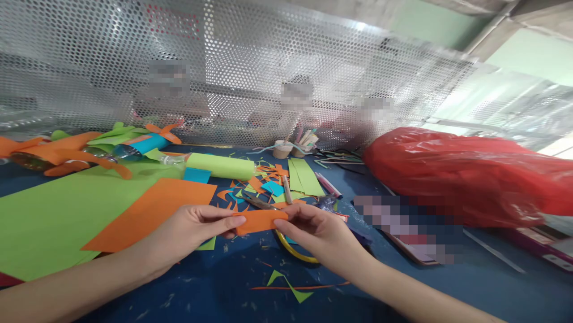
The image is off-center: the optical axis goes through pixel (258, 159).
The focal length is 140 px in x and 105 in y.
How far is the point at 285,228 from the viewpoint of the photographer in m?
0.175

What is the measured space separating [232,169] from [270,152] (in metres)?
0.260

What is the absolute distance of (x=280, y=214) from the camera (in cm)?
18.8

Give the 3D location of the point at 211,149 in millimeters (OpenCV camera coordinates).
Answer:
(-174, -50, 524)

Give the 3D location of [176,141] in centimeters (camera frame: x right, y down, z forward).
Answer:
(-27.2, -8.2, 46.7)

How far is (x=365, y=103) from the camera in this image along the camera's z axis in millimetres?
1456

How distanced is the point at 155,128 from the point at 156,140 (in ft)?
0.179

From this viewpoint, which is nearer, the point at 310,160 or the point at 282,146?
the point at 282,146

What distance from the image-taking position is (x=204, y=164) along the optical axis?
1.104 feet

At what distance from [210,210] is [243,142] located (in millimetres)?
431

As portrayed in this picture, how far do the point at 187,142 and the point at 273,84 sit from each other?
5.986ft

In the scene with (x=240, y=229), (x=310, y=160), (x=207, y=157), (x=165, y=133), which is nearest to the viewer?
(x=240, y=229)

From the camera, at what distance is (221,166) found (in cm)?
33.8

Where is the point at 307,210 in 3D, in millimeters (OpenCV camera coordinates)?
(65, 87, 184)

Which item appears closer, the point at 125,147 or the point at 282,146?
the point at 125,147

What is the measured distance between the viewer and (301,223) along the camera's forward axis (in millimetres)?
211

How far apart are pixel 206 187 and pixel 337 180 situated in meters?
0.385

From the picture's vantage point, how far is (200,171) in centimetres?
32.7

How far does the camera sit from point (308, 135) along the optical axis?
507 mm

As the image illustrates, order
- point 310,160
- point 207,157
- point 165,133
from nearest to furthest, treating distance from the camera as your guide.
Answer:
1. point 207,157
2. point 165,133
3. point 310,160

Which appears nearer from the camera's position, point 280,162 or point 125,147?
point 125,147

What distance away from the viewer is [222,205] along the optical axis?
0.955 ft

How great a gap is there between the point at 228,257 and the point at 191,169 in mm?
226
